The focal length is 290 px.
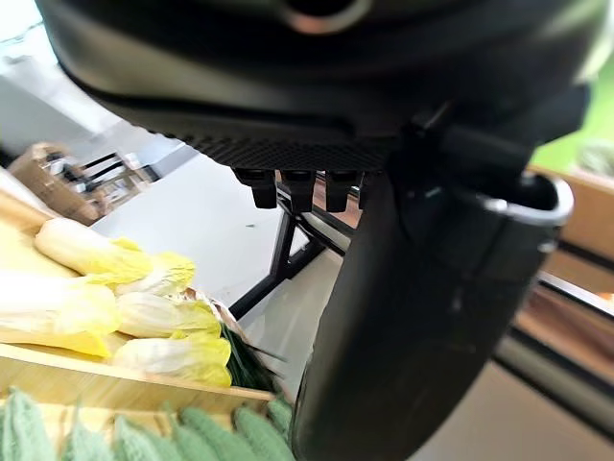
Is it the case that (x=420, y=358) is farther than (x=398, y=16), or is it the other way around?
(x=420, y=358)

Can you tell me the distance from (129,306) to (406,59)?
21.54 inches

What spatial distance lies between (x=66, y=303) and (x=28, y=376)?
9.1cm

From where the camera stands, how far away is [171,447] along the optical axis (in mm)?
317

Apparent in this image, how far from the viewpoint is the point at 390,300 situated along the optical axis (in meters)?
0.06

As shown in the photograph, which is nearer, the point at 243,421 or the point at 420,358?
the point at 420,358

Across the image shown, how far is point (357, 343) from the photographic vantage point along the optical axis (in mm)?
68

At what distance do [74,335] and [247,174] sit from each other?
0.32 m

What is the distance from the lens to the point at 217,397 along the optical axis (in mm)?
434

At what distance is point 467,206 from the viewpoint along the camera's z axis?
0.159 ft

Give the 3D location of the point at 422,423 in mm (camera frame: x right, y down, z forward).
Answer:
(25, 45, 74)

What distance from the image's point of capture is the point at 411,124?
0.05 m

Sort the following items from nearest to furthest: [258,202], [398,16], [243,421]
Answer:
[398,16]
[258,202]
[243,421]

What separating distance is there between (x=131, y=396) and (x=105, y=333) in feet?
0.27

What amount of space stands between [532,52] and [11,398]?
1.238ft

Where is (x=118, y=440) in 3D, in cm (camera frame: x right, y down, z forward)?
(-19.9, 19.3, 28.3)

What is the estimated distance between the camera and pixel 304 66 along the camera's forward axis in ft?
0.15

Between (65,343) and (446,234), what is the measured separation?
397mm

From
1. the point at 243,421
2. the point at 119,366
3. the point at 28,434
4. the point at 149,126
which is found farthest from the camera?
the point at 243,421

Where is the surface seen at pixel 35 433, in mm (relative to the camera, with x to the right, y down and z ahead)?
(-227, 151, 226)

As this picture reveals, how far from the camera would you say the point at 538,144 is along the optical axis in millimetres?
53

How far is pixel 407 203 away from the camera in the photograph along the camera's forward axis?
5.3 centimetres
